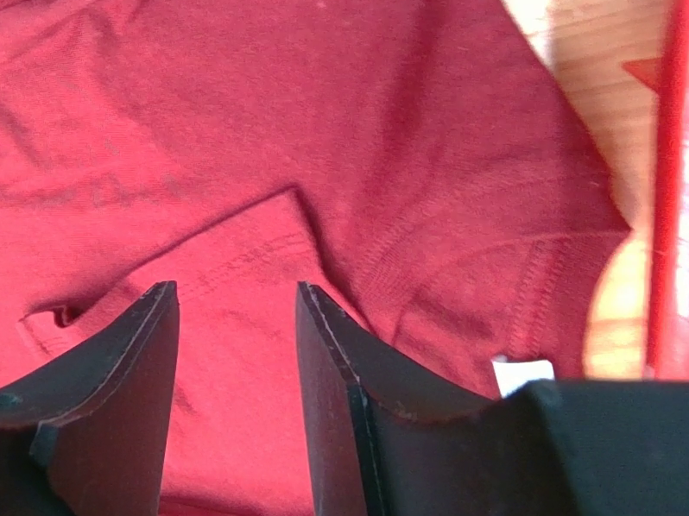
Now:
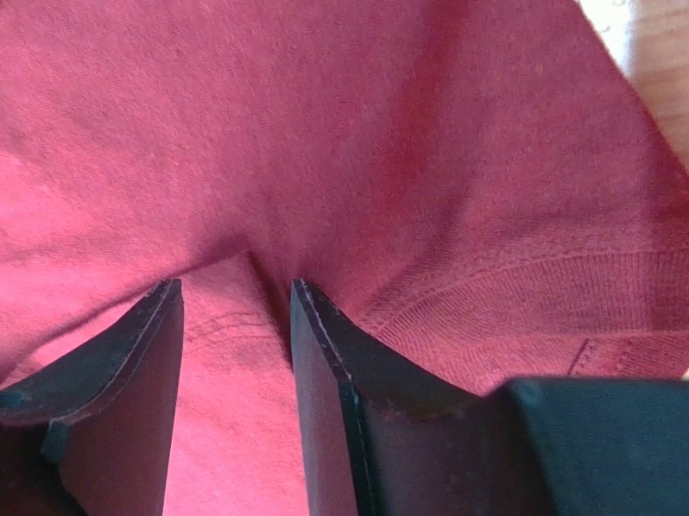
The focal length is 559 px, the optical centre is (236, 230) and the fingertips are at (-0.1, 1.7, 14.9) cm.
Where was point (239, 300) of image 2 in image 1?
[287, 224]
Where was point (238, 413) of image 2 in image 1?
[282, 321]
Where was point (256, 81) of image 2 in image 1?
[307, 68]
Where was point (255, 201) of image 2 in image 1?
[301, 152]
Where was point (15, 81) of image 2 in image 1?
[138, 68]
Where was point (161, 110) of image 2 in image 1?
[240, 88]
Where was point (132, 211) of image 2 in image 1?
[213, 162]
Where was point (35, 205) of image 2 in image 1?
[143, 159]
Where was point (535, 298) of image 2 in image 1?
[493, 217]
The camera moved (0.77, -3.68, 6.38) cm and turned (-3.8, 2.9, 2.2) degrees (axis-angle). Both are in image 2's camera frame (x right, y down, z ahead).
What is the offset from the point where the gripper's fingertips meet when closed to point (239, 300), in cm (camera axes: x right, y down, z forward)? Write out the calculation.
In image 1: (287, 224)
Lens distortion: small
With the camera's turn undone = (287, 224) rotated by (3.8, -2.9, -2.2) degrees = (258, 186)
Disparity in y = 186 - 300 = -114 px
Pixels from centre = 186 - 230 = -44 px
Depth = (focal length * move down - pixels from centre * move ahead) / disparity = (559 * (-3.68) - (-44) * 6.38) / (-114) = (-2057.12 - (-280.72)) / (-114) = -1776.4 / (-114) = 15.6 cm
Right of the camera = (x - centre x) * depth / focal length = (239 - 236) * 15.6 / 559 = 0.1 cm
Down from the camera = (y - centre y) * depth / focal length = (300 - 230) * 15.6 / 559 = 2.0 cm
From the fingertips = (right, down, depth) - fingertips = (0.1, 2.0, 15.6) - (-0.1, 1.7, 14.9) = (0.2, 0.3, 0.7) cm
If I closed now, would that point be between the fingertips? yes
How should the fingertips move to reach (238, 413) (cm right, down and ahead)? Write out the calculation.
In image 1: (282, 321)
Lens distortion: small
With the camera's turn undone = (282, 321) rotated by (3.8, -2.9, -2.2) degrees = (256, 282)
Disparity in y = 282 - 413 = -131 px
Pixels from centre = 282 - 230 = 52 px
Depth = (focal length * move down - pixels from centre * move ahead) / disparity = (559 * (-3.68) - 52 * 6.38) / (-131) = (-2057.12 - 331.76) / (-131) = -2388.88 / (-131) = 18.2 cm
Right of the camera = (x - centre x) * depth / focal length = (238 - 236) * 18.2 / 559 = 0.1 cm
Down from the camera = (y - centre y) * depth / focal length = (413 - 230) * 18.2 / 559 = 6.0 cm
From the fingertips = (right, down, depth) - fingertips = (0.1, 6.0, 18.2) - (-0.1, 1.7, 14.9) = (0.2, 4.3, 3.3) cm
If I closed now, would that point be between the fingertips? no
